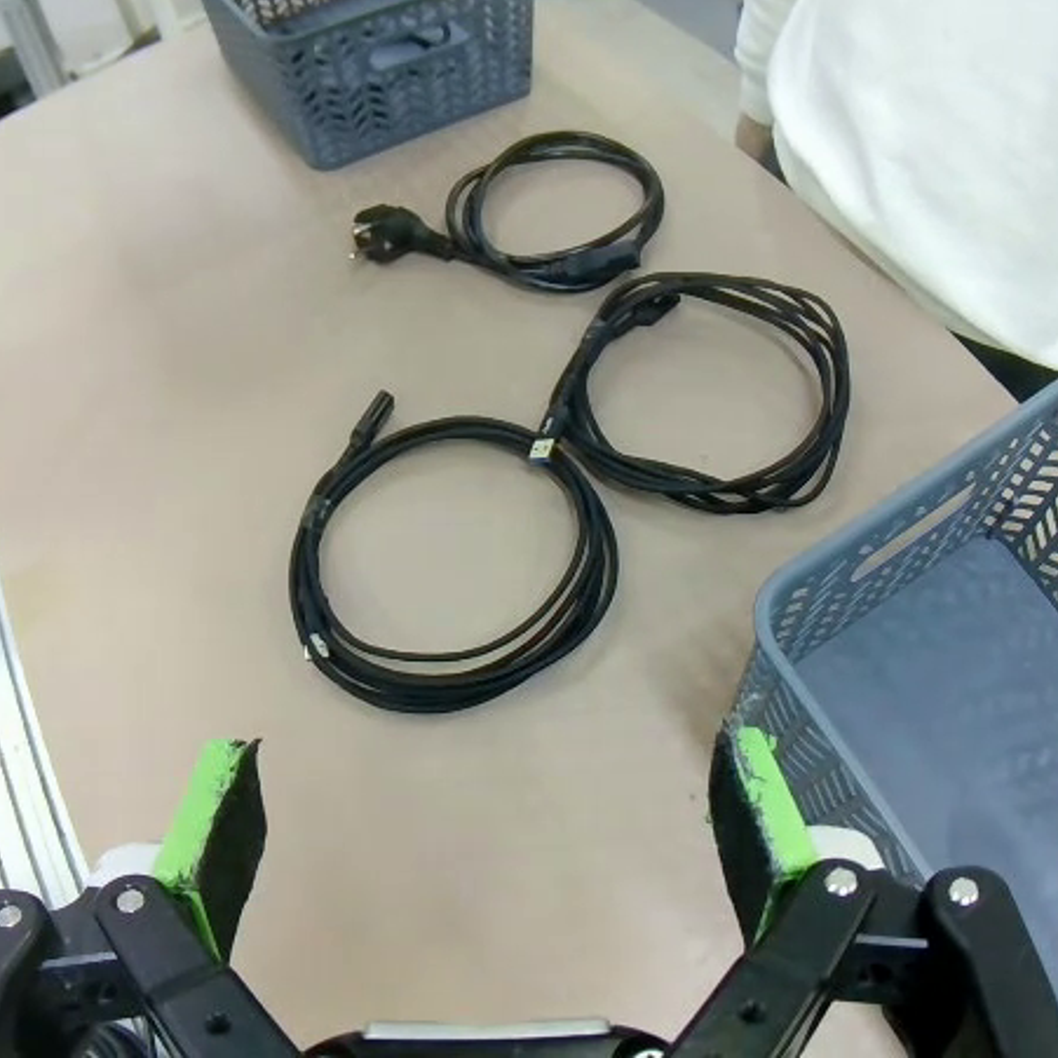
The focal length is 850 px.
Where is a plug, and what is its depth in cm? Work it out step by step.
Pixel: (385, 231)
Edges: (353, 234), (437, 234)
Apparent size = 437 - 353 = 84 px
Real size ≈ 5.6 cm
Depth = focal length · real size / apparent size = 850 · 5.6 / 84 = 56.7 cm
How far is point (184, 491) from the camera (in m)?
0.476
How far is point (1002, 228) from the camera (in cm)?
43.3
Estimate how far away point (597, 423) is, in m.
0.478
